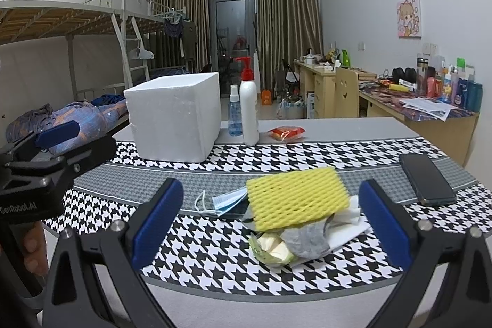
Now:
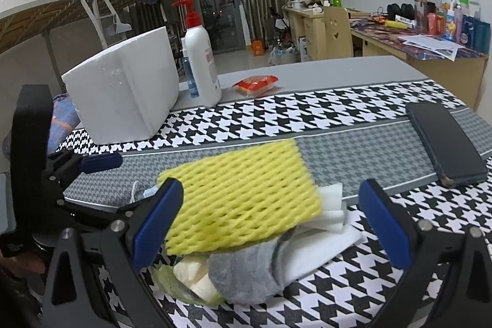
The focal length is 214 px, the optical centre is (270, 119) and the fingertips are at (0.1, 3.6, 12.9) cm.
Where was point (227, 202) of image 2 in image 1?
[297, 197]
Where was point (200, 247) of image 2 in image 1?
[280, 223]
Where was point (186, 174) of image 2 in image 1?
[269, 182]
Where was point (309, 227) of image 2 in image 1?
[337, 221]
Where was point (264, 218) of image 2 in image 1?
[320, 206]
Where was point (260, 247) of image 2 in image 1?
[315, 224]
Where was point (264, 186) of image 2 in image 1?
[318, 189]
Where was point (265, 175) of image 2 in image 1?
[318, 184]
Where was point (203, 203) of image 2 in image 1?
[282, 198]
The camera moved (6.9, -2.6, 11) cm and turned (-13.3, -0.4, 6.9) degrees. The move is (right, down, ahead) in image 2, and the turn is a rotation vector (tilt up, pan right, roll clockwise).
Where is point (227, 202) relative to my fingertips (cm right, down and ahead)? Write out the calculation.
Match in image 1: (297, 197)
Lens distortion: too large to triangulate
Depth ~ 13.2 cm
Right of the camera ~ -2.9 cm
Down from the camera ~ 5.5 cm
From the fingertips = (right, down, depth) - fingertips = (-2.9, 5.5, 13.2) - (0.1, 3.6, 12.9) = (-3.0, 1.9, 0.3) cm
If I closed now, would that point be between the fingertips? no
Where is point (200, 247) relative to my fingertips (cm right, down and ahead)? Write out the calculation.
Match in image 1: (280, 223)
Lens distortion: too large to triangulate
Depth ~ 11.6 cm
Right of the camera ~ -4.6 cm
Down from the camera ~ 8.4 cm
From the fingertips = (right, down, depth) - fingertips = (-4.6, 8.4, 11.6) - (0.1, 3.6, 12.9) = (-4.7, 4.8, -1.3) cm
If I closed now, would that point be between the fingertips? no
